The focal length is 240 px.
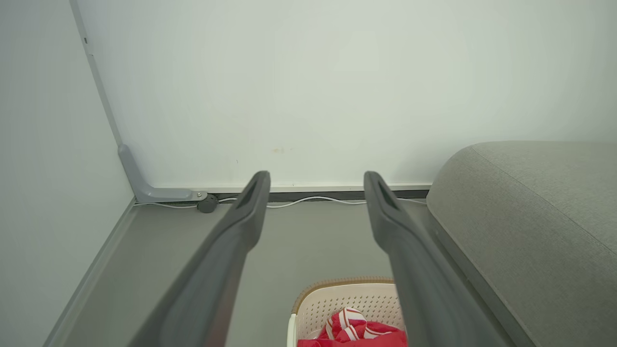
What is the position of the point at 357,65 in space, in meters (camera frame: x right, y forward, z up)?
(0.116, 0.554, 0.239)

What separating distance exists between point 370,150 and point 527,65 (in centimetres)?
47.3

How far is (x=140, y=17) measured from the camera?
43.7 centimetres

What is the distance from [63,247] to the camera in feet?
1.247

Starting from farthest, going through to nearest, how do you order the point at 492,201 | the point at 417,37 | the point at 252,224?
the point at 417,37
the point at 492,201
the point at 252,224

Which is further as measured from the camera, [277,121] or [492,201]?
[277,121]

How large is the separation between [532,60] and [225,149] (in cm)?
85.4

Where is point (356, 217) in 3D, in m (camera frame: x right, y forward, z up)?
(0.148, 0.725, -0.153)

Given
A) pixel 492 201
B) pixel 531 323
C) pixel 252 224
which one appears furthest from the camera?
pixel 492 201

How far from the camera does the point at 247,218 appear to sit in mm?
84

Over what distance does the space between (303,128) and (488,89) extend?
52.2cm

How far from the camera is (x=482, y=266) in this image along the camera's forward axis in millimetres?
475

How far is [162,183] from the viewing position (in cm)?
65.1

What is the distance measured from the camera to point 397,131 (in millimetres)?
674

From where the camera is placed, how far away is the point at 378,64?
1.834ft

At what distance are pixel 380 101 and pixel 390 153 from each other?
6.81 inches

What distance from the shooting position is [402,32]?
1.719 feet

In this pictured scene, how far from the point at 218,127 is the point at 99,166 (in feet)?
0.847

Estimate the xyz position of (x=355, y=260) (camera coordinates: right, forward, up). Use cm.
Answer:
(12.0, 59.7, -23.6)

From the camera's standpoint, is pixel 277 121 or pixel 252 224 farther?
pixel 277 121

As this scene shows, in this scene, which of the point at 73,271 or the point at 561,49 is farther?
the point at 561,49

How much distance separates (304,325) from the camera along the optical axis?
39.5 cm

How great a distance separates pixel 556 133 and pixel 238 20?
1.046 metres
